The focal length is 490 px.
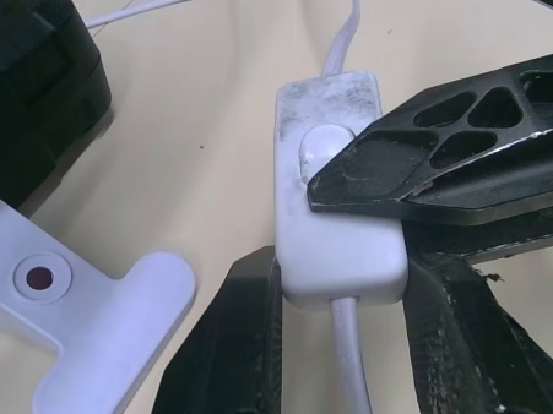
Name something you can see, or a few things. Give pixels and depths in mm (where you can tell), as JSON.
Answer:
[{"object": "switch", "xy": [332, 255], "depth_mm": 87}, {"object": "cord", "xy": [363, 413]}]

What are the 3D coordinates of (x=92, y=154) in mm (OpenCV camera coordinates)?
(-97, -28, 262)

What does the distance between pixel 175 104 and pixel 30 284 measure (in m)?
0.145

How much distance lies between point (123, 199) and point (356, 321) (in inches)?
7.02

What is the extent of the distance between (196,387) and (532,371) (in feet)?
0.141

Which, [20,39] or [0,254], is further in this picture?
[20,39]

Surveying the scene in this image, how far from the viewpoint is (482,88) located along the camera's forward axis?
0.085 metres

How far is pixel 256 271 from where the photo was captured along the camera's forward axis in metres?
0.084

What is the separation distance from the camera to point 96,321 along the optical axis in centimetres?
17.6

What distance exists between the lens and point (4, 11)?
231 millimetres

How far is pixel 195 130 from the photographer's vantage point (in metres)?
0.268

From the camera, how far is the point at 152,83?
29.7 centimetres

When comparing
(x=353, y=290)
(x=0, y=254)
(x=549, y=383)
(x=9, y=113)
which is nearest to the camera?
(x=549, y=383)

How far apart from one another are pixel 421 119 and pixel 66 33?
0.655 ft

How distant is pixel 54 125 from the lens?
0.237 meters

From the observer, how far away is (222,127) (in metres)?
0.268

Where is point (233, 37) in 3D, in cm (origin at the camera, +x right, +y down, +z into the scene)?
(-2.8, -11.1, 32.1)

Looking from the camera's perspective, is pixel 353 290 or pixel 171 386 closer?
pixel 171 386
